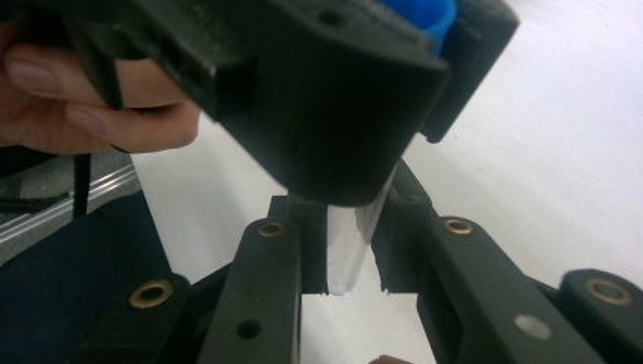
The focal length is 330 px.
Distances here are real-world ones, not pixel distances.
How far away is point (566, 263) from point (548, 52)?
210 mm

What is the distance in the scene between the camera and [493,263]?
73mm

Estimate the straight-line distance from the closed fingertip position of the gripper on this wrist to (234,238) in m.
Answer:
0.118

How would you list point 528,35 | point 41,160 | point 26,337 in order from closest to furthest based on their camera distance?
point 26,337, point 528,35, point 41,160

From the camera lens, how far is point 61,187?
3.672 feet

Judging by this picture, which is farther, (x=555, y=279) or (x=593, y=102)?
(x=593, y=102)

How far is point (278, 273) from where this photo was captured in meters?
0.071

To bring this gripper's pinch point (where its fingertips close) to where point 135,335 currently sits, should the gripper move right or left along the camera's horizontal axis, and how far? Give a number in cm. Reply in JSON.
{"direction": "left", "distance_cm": 4.2}

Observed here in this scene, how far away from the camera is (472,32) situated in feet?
0.236

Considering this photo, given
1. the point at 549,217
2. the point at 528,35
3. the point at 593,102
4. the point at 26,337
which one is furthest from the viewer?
the point at 528,35

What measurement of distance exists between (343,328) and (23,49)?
16.3cm

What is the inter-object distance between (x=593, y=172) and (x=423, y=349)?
159 millimetres

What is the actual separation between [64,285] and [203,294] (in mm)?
231

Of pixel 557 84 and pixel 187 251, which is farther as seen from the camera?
pixel 557 84

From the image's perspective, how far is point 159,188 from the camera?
0.245 m

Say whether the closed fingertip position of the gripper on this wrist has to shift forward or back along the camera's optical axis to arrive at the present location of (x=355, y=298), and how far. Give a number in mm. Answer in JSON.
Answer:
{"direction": "forward", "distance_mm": 63}

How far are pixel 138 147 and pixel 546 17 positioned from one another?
1.283 feet

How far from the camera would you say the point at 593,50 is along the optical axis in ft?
0.932

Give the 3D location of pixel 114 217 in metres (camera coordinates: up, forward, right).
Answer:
(-0.030, 0.279, -0.176)

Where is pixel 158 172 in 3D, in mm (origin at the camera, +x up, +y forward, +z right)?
(8, 256, -126)

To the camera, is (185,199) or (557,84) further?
(557,84)

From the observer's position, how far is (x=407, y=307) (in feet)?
0.554

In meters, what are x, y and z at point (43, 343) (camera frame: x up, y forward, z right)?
(-0.104, 0.212, -0.180)

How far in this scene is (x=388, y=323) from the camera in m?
0.165

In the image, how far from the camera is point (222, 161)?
9.99 inches

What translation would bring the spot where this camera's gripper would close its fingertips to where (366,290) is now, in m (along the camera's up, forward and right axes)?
(-0.050, 0.064, 0.016)

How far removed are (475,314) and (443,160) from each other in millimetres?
179
